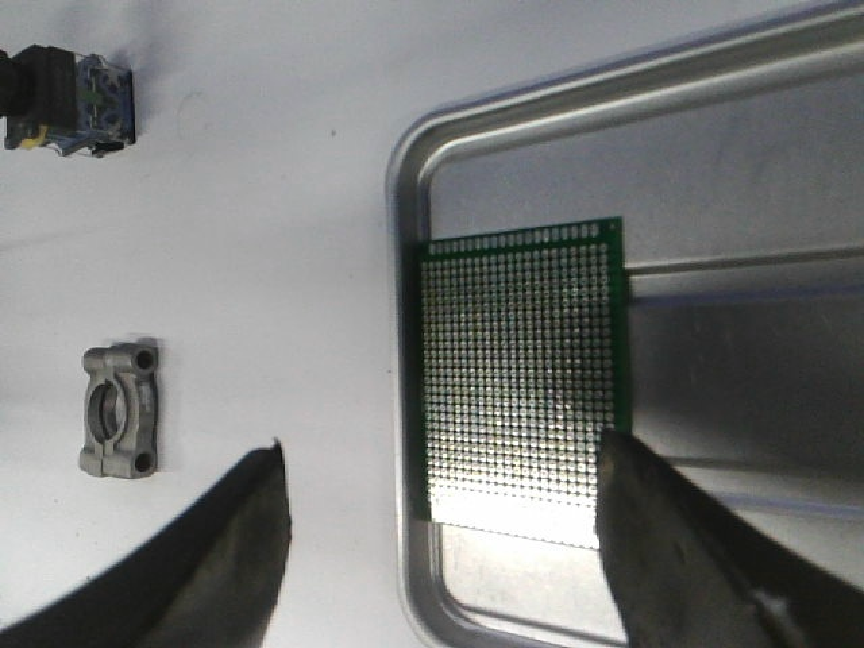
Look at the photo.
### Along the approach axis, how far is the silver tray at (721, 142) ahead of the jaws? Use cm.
Something like 5.3 cm.

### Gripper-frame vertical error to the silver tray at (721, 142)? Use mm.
It's 53 mm up.

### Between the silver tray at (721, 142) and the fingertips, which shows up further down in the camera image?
The fingertips are further down in the camera image.

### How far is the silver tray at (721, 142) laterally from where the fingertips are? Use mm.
Around 61 mm to the right.

